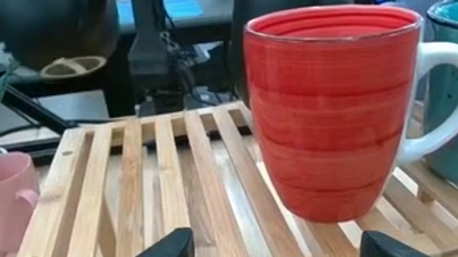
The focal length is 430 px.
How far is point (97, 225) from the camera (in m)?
0.28
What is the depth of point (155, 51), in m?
0.64
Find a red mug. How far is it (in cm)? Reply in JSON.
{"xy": [338, 58], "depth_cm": 18.7}
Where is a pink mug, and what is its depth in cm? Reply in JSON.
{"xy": [3, 203], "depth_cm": 53.2}
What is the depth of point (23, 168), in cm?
58.1
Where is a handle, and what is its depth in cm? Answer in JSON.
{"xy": [436, 53], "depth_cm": 21.7}
